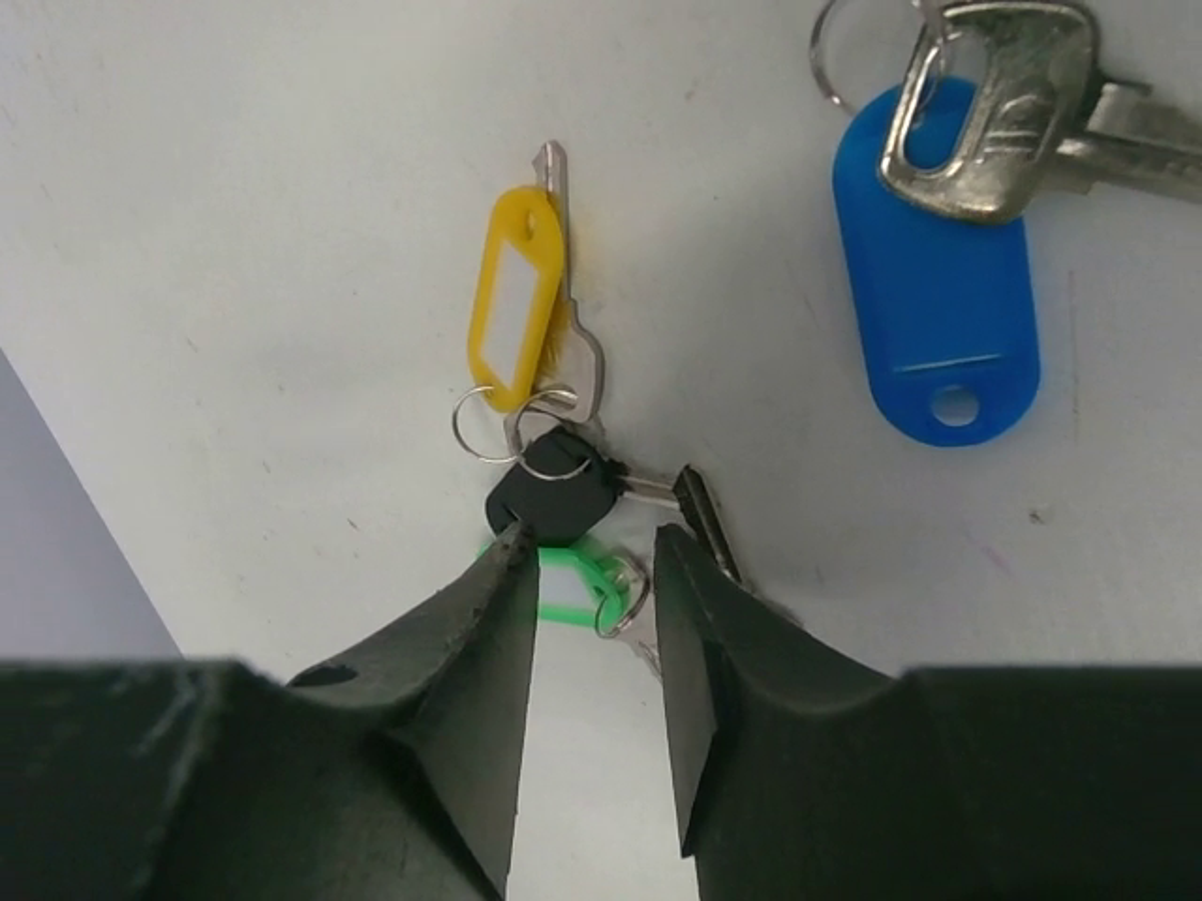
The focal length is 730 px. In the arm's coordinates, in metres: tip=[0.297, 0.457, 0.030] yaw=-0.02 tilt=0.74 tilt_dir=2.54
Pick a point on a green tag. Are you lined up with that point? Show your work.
Green tag: pixel (573, 582)
Going straight down, the gripper lands at: (628, 518)
Offset right in the image ≈ -0.013 m
Offset up in the image ≈ -0.021 m
Image right, in the arm's axes = (cos(yaw), sin(yaw)) = (cos(-0.02), sin(-0.02)) = (1.000, -0.020)
Image up, in the arm's axes = (-sin(yaw), cos(yaw)) = (0.020, 1.000)
Move = offset right * image right + offset up * image up = -0.013 * (1.000, -0.020) + (-0.021) * (0.020, 1.000) = (-0.013, -0.021) m
New position = tip + move = (0.297, 0.457) + (-0.013, -0.021) = (0.284, 0.436) m
Length of the move = sqrt((-0.013)^2 + (-0.021)^2) = 0.025 m
Lined up (within 0.02 m)? 0.025 >= 0.02, so no
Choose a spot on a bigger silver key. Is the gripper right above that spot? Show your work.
Bigger silver key: pixel (986, 106)
Going straight down, the gripper lands at: (628, 518)
Offset right in the image ≈ 0.054 m
Offset up in the image ≈ 0.083 m
Image right, in the arm's axes = (cos(yaw), sin(yaw)) = (cos(-0.02), sin(-0.02)) = (1.000, -0.020)
Image up, in the arm's axes = (-sin(yaw), cos(yaw)) = (0.020, 1.000)
Move = offset right * image right + offset up * image up = 0.054 * (1.000, -0.020) + 0.083 * (0.020, 1.000) = (0.056, 0.082) m
New position = tip + move = (0.297, 0.457) + (0.056, 0.082) = (0.353, 0.539) m
Length of the move = sqrt(0.056^2 + 0.082^2) = 0.099 m
Lined up (within 0.02 m)? 0.099 >= 0.02, so no
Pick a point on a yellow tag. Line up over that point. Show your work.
Yellow tag: pixel (517, 297)
Going straight down, the gripper lands at: (628, 518)
Offset right in the image ≈ -0.023 m
Offset up in the image ≈ 0.046 m
Image right, in the arm's axes = (cos(yaw), sin(yaw)) = (cos(-0.02), sin(-0.02)) = (1.000, -0.020)
Image up, in the arm's axes = (-sin(yaw), cos(yaw)) = (0.020, 1.000)
Move = offset right * image right + offset up * image up = -0.023 * (1.000, -0.020) + 0.046 * (0.020, 1.000) = (-0.022, 0.046) m
New position = tip + move = (0.297, 0.457) + (-0.022, 0.046) = (0.275, 0.503) m
Length of the move = sqrt((-0.022)^2 + 0.046^2) = 0.051 m
Lined up before the move (within 0.02 m)? 0.051 >= 0.02, so no
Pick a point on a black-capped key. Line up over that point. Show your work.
Black-capped key: pixel (549, 496)
Going straight down, the gripper lands at: (628, 518)
Offset right in the image ≈ -0.017 m
Offset up in the image ≈ 0.003 m
Image right, in the arm's axes = (cos(yaw), sin(yaw)) = (cos(-0.02), sin(-0.02)) = (1.000, -0.020)
Image up, in the arm's axes = (-sin(yaw), cos(yaw)) = (0.020, 1.000)
Move = offset right * image right + offset up * image up = -0.017 * (1.000, -0.020) + 0.003 * (0.020, 1.000) = (-0.017, 0.003) m
New position = tip + move = (0.297, 0.457) + (-0.017, 0.003) = (0.280, 0.460) m
Length of the move = sqrt((-0.017)^2 + 0.003^2) = 0.017 m
Lined up before the move (within 0.02 m)? 0.017 < 0.02, so yes
